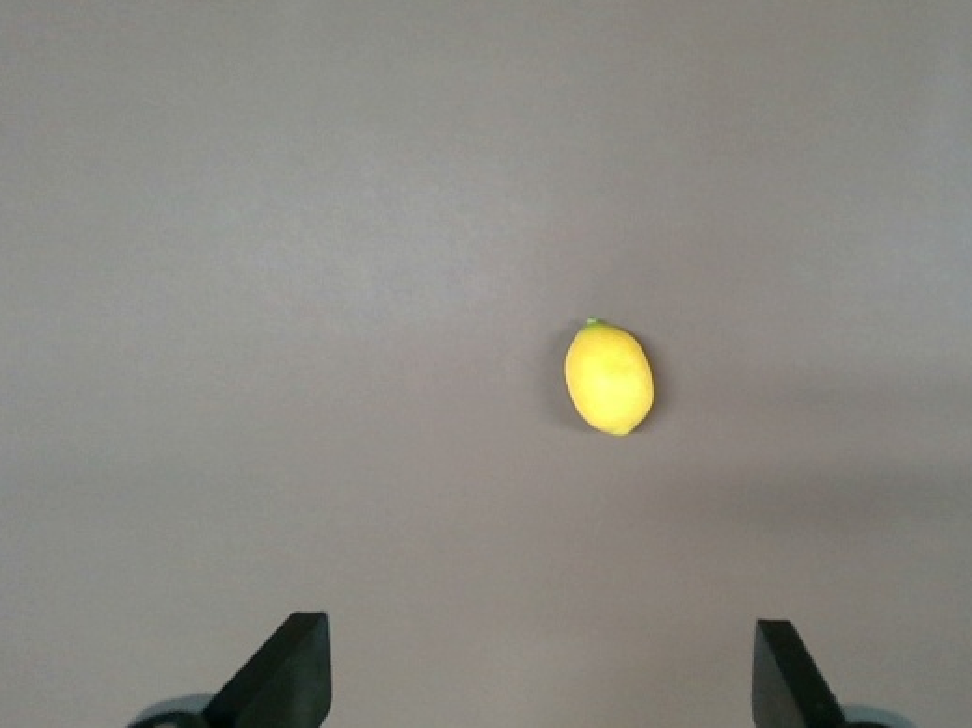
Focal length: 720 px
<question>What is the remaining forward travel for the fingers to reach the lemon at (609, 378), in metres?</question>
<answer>0.379 metres ahead.</answer>
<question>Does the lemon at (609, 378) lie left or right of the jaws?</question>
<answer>Pretty sure it's right.</answer>
